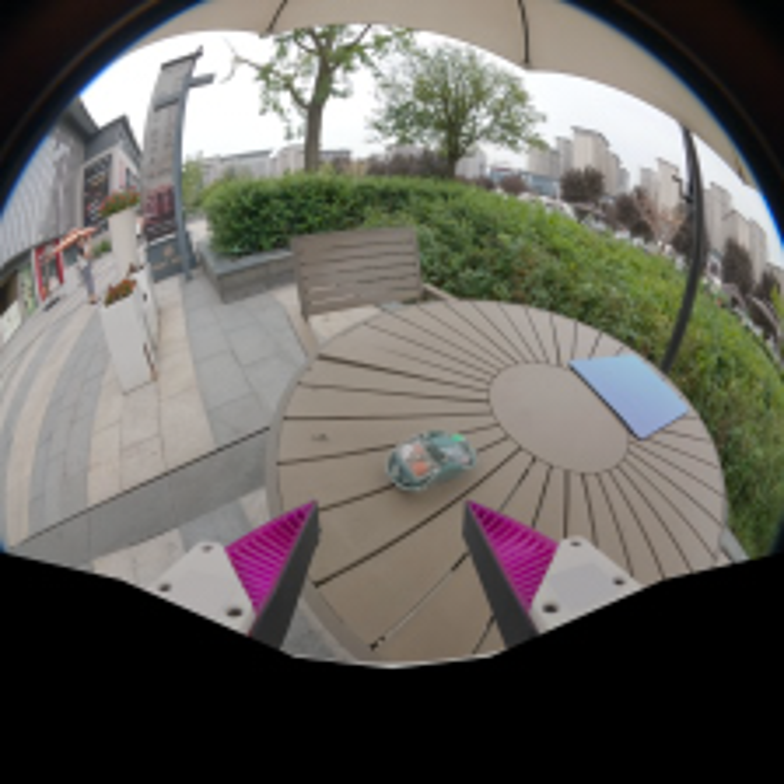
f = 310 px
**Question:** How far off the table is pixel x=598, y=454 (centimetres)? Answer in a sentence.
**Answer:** Relative to the table, the height of pixel x=598, y=454 is 0.0cm.

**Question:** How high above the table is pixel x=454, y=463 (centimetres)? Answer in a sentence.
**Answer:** Measured up from the table, pixel x=454, y=463 is at 2.0cm.

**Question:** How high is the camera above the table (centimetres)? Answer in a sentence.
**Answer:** The camera is 26.3cm above the table.

